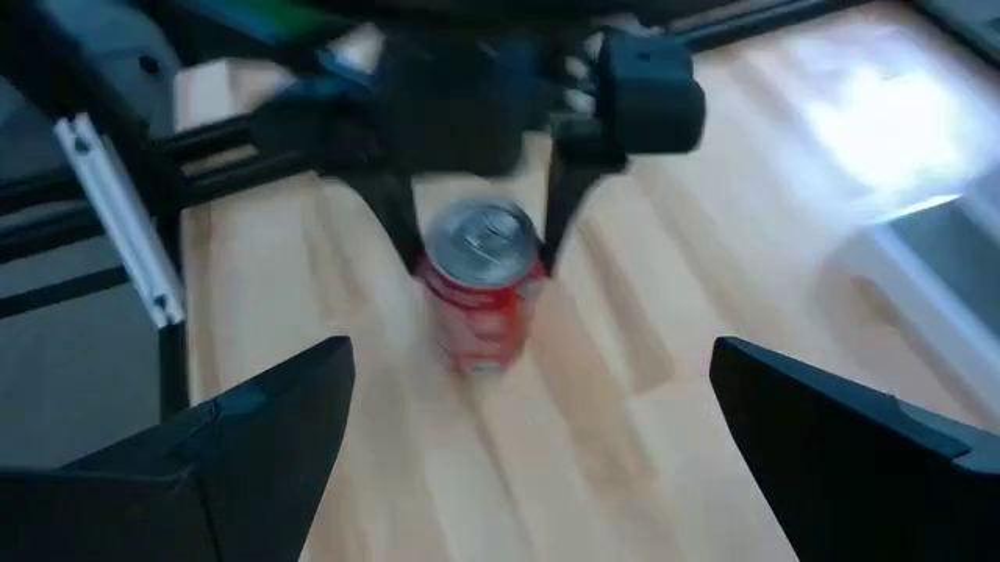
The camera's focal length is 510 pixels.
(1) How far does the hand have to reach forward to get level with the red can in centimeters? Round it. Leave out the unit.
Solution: 13
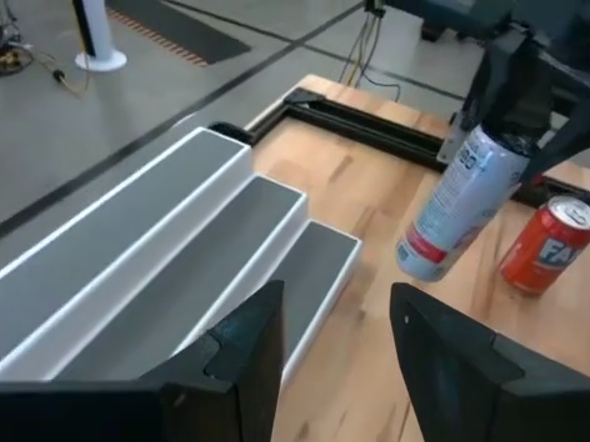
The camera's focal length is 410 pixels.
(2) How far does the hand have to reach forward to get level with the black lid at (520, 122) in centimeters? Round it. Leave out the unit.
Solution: 24
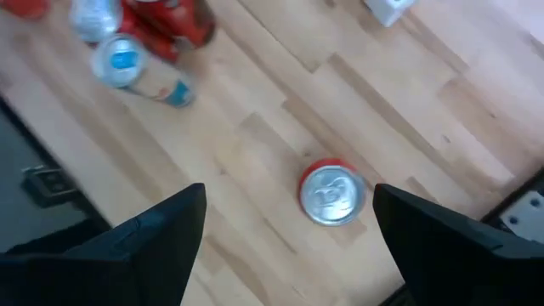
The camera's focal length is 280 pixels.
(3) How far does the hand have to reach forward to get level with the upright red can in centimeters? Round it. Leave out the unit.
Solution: 12
